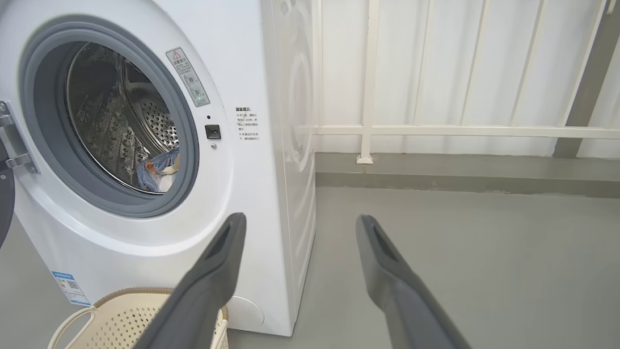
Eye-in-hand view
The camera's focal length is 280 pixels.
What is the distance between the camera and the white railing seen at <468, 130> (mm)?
1173 mm
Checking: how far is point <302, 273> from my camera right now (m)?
0.669 m
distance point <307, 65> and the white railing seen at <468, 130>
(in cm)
87.8 cm
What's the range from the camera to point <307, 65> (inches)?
23.1 in
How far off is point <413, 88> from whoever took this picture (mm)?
1172 mm
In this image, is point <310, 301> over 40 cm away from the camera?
yes
